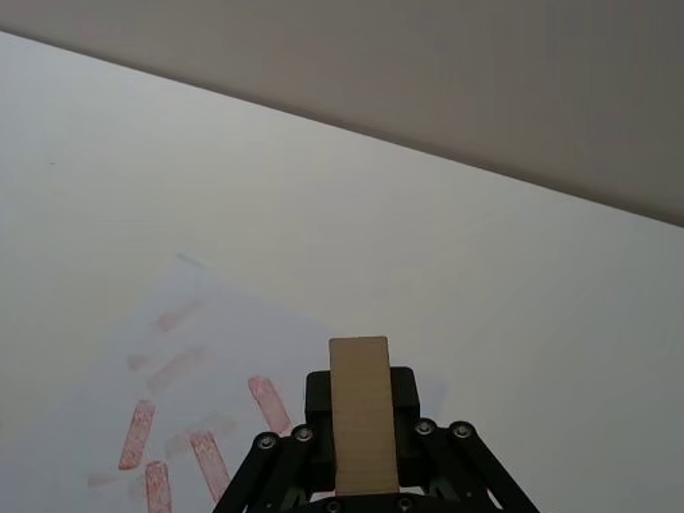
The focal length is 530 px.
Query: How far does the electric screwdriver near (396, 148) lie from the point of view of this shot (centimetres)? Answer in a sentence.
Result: I don't see any electric screwdriver in this image.
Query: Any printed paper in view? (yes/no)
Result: yes
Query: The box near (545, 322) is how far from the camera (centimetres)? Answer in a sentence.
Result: This photo doesn't show any box.
